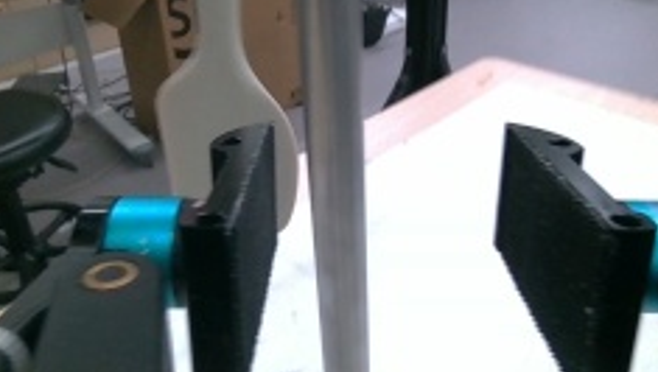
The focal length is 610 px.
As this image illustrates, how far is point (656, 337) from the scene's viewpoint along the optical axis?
0.406m

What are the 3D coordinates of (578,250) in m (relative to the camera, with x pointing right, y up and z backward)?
(0.032, -0.008, -0.079)

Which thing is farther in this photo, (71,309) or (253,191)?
(253,191)

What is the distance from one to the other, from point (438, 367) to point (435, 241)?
0.127m

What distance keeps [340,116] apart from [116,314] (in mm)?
134

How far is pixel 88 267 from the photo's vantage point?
0.072 metres

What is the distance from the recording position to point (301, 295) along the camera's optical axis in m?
0.450

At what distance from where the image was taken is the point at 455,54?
7.908 ft

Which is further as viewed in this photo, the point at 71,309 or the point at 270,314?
the point at 270,314

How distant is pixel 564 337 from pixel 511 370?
0.328 metres

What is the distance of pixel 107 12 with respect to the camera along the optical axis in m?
1.692

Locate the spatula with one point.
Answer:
[219, 99]

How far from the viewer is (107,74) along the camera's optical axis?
2.392m

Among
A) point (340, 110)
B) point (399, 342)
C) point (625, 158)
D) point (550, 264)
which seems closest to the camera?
point (550, 264)

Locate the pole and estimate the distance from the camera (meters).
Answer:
(334, 158), 0.197 meters

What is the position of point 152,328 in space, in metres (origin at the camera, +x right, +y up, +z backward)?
(-0.018, -0.014, -0.062)

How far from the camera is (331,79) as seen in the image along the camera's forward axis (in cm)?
18.4

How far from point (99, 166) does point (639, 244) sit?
1905 millimetres

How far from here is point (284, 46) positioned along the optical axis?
1.991 metres
